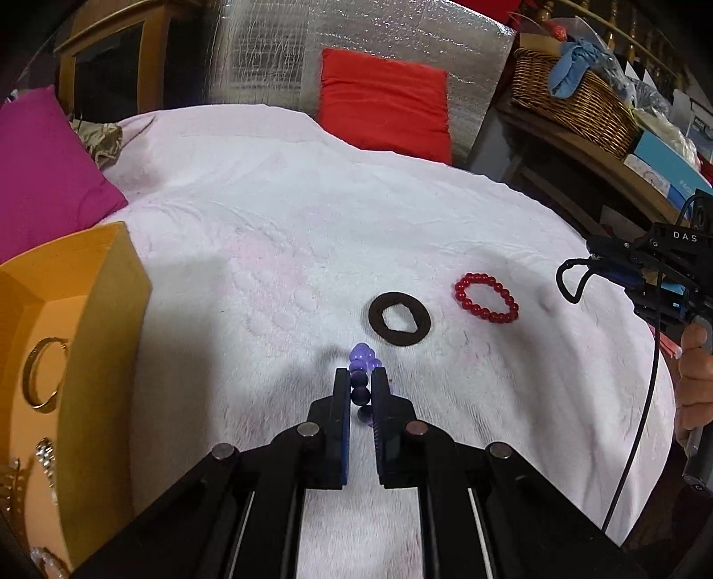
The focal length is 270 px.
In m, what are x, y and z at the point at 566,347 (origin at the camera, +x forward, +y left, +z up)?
(0.216, -0.214, -0.042)

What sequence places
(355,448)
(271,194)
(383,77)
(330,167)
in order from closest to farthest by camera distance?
(355,448), (271,194), (330,167), (383,77)

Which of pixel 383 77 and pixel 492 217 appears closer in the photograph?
pixel 492 217

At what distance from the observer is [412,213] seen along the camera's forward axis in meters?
0.321

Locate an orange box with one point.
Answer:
(89, 312)

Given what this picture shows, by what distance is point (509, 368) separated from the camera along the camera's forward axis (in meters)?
0.188

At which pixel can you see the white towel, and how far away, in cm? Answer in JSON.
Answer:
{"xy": [290, 214], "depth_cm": 27.2}

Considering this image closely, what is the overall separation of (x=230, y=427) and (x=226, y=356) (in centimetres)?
4.6

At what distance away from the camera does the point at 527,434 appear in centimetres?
15.1

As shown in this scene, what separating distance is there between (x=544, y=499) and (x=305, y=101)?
982mm

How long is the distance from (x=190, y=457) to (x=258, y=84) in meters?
0.969

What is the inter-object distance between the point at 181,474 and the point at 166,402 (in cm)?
4.3

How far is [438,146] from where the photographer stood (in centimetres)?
66.8

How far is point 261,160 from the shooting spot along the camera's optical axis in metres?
0.366

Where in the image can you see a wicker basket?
(575, 103)

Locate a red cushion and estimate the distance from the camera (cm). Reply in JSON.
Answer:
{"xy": [386, 98], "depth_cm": 59.7}

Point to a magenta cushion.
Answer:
(40, 169)

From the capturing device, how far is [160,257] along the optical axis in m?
0.195

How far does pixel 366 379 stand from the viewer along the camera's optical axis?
0.122 metres

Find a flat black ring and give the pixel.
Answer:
[400, 319]

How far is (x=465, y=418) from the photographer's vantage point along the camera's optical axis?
0.515 ft

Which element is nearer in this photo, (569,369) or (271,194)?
(569,369)

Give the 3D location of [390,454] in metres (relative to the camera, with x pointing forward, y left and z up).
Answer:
(0.070, -0.010, -0.043)
